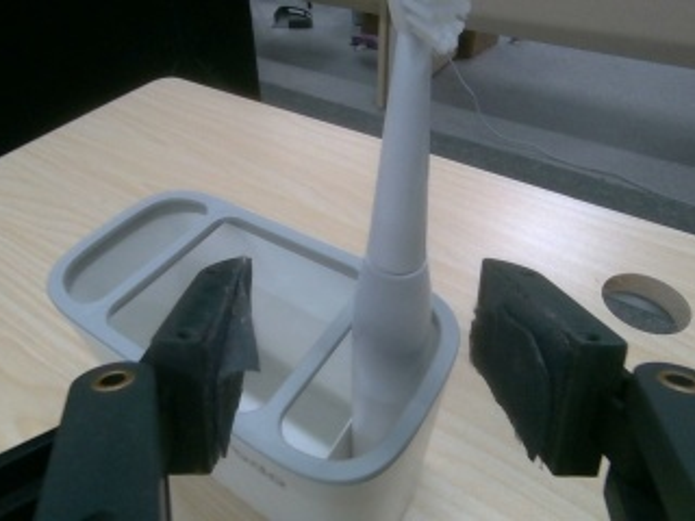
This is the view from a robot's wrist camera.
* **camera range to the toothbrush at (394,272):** 0.12 m
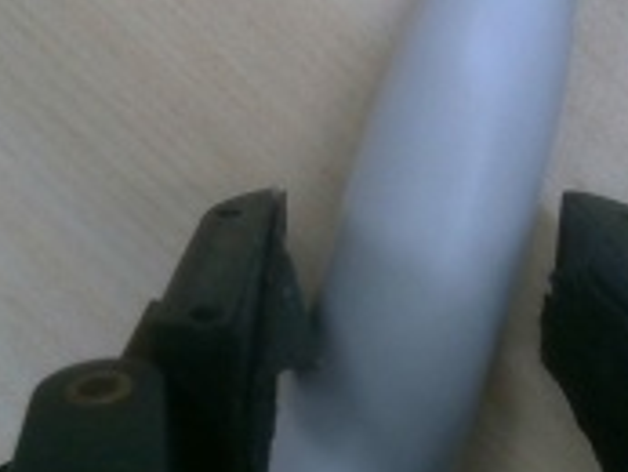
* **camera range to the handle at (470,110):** 0.10 m
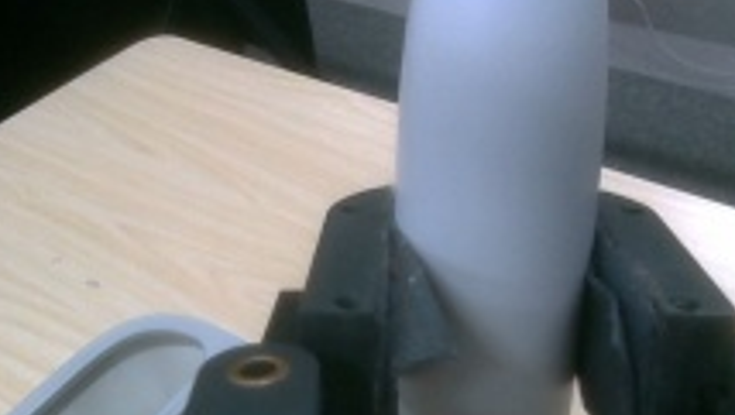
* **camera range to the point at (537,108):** 0.08 m
